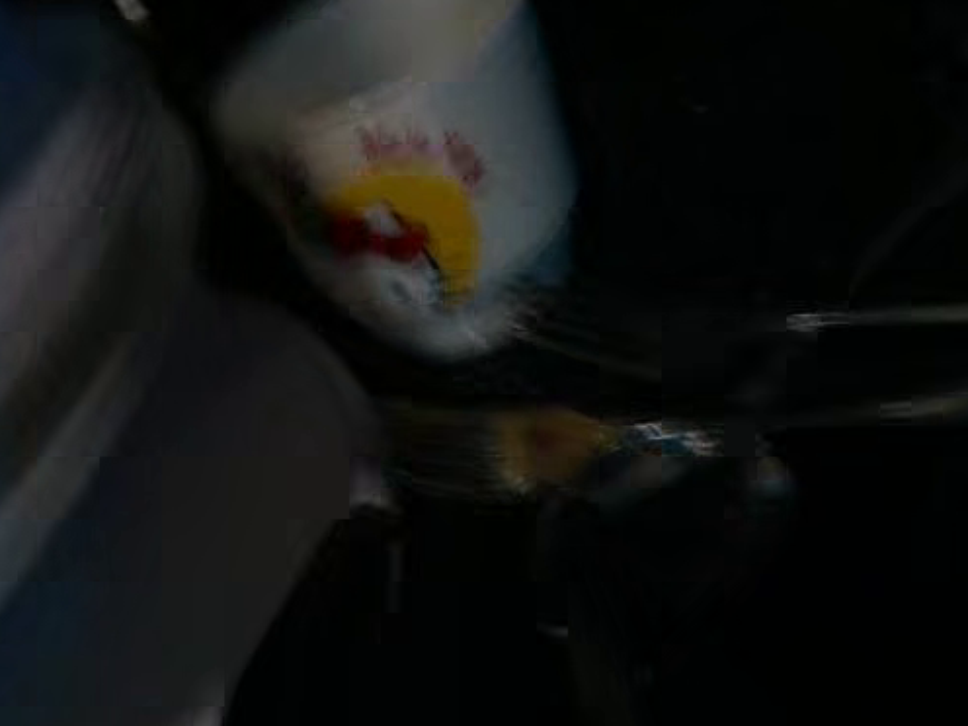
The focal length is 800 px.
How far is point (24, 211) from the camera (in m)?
0.119
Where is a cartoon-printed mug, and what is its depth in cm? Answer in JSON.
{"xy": [393, 118], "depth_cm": 17.7}
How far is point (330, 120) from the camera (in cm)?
18.0
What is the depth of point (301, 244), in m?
0.210
